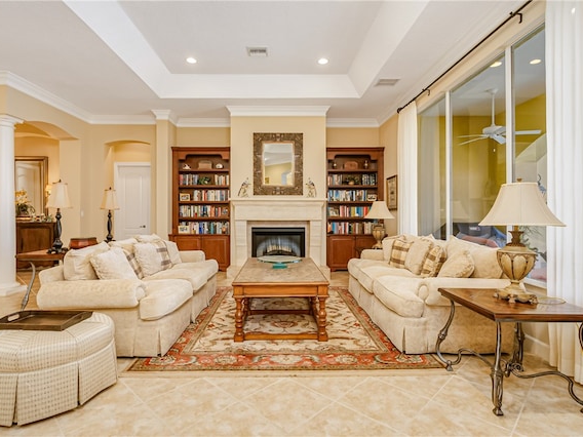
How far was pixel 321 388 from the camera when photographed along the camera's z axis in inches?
85.4

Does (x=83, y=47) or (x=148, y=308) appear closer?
(x=148, y=308)

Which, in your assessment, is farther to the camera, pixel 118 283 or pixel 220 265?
pixel 220 265

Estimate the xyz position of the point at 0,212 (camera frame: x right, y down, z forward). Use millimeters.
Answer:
(-4165, -81, 4434)

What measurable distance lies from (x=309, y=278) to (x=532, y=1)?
10.1 feet

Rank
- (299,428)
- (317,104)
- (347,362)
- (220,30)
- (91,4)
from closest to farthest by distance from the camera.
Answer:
1. (299,428)
2. (347,362)
3. (91,4)
4. (220,30)
5. (317,104)

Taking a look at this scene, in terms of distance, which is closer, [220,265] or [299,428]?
[299,428]

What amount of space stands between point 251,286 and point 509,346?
2220 mm

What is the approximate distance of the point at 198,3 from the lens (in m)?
3.51

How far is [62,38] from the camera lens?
3.50m

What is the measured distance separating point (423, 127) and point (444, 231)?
178 centimetres

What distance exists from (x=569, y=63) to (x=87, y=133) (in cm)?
722

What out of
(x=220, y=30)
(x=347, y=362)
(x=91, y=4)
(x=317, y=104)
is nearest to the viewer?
(x=347, y=362)

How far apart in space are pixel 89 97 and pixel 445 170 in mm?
5816

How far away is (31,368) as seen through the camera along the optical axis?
175 cm

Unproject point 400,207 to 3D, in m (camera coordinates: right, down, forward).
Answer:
(1.84, -0.18, 5.46)

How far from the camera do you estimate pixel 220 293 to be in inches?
182

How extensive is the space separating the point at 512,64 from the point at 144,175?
7152mm

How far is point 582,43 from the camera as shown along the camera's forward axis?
226 centimetres

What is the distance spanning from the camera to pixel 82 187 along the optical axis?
6.04 metres

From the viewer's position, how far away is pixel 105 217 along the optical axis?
21.4 ft

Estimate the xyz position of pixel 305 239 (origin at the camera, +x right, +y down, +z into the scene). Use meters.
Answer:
(0.26, 0.41, 6.25)

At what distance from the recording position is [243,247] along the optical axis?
6.08 m
